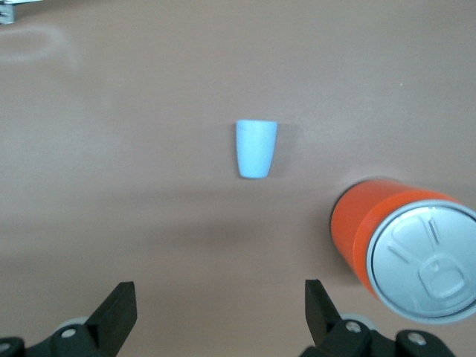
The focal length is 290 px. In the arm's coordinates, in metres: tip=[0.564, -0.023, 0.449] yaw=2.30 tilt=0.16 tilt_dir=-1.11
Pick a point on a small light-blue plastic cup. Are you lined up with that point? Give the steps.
Small light-blue plastic cup: at (255, 134)
Spot straight below the gripper: (265, 192)
Gap right in the picture ≈ -0.013 m
Gap up in the picture ≈ 0.115 m
Picture right, in the arm's axes = (cos(yaw), sin(yaw)) = (cos(2.30), sin(2.30)) = (-0.666, 0.746)
Picture up, in the arm's axes = (-sin(yaw), cos(yaw)) = (-0.746, -0.666)
Move = gap right × picture right + gap up × picture up = -0.013 × (-0.666, 0.746) + 0.115 × (-0.746, -0.666) = (-0.077, -0.086) m
New position = tip + move = (0.564, -0.023) + (-0.077, -0.086) = (0.487, -0.109) m
Length of the move = √((-0.077)² + (-0.086)²) = 0.115 m
Lined up (within 0.02 m)? 0.115 ≥ 0.02, so no
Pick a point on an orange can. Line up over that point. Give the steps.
Orange can: at (405, 237)
Spot straight below the gripper: (265, 192)
Gap right in the picture ≈ 0.197 m
Gap up in the picture ≈ -0.035 m
Picture right, in the arm's axes = (cos(yaw), sin(yaw)) = (cos(2.30), sin(2.30)) = (-0.666, 0.746)
Picture up, in the arm's axes = (-sin(yaw), cos(yaw)) = (-0.746, -0.666)
Move = gap right × picture right + gap up × picture up = 0.197 × (-0.666, 0.746) + (-0.035) × (-0.746, -0.666) = (-0.105, 0.170) m
New position = tip + move = (0.564, -0.023) + (-0.105, 0.170) = (0.459, 0.147) m
Length of the move = √((-0.105)² + 0.170²) = 0.200 m
Lined up to begin with (within 0.02 m)? 0.200 ≥ 0.02, so no
